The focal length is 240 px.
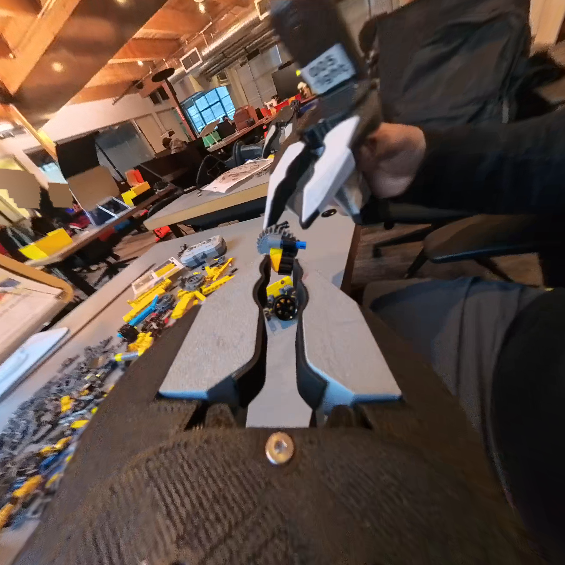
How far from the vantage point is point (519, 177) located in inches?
9.82

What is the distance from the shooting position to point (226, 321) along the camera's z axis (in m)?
0.087

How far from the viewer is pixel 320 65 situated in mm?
208

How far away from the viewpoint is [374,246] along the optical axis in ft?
4.402

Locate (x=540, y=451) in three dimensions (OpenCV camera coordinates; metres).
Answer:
(0.178, 0.117, 0.164)

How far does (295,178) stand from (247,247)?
33.4 cm

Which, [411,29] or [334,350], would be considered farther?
[411,29]

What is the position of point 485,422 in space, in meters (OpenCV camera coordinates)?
(0.191, 0.131, 0.222)

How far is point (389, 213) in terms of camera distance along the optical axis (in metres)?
0.905

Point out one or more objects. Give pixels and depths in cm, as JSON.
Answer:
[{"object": "small brick assembly", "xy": [279, 255], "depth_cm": 14.8}]

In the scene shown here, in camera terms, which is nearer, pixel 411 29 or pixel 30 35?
pixel 411 29

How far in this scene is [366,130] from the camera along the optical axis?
171 mm

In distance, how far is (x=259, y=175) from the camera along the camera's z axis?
2.218 ft

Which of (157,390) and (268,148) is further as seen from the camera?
(268,148)

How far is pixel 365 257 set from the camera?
1418 millimetres

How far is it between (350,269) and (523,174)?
0.683ft

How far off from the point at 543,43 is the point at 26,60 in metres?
7.786

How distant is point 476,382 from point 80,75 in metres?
6.417
